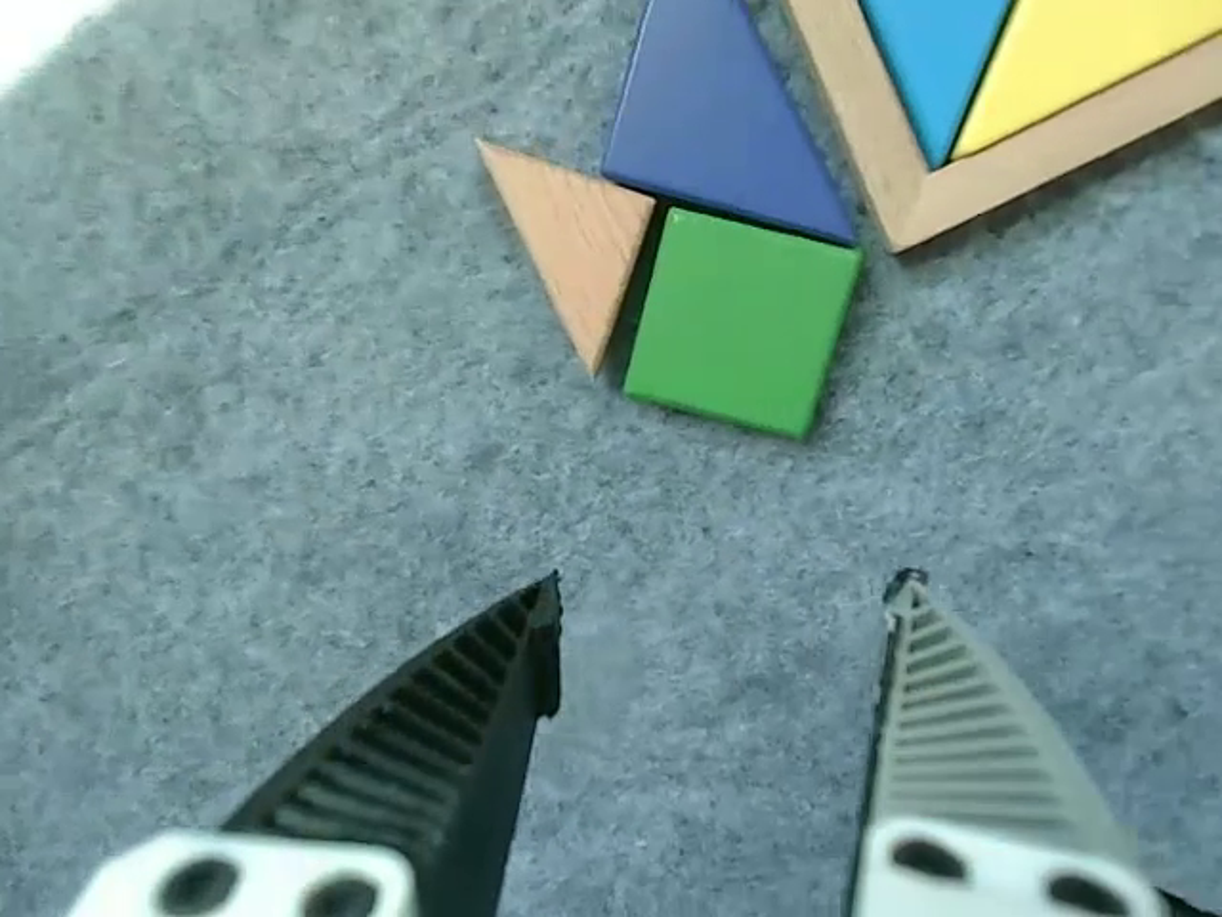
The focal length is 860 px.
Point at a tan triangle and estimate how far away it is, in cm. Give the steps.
Position in the image: (575, 232)
Opposite edges: (532, 258), (652, 199)
Size in the image = sqrt((652 - 532)^2 + (258 - 199)^2) = 134 px
True size: about 2.4 cm
Distance = focal length * true size / size in the image = 860 * 2.4 / 134 = 15.4 cm
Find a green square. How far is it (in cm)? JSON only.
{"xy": [741, 321], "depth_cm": 15.6}
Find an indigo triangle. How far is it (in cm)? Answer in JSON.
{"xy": [716, 117], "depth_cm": 14.9}
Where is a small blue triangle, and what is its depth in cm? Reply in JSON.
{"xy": [934, 58], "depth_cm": 14.2}
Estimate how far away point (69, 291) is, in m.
0.18
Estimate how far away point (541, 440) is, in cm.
17.6
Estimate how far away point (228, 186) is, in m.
0.17
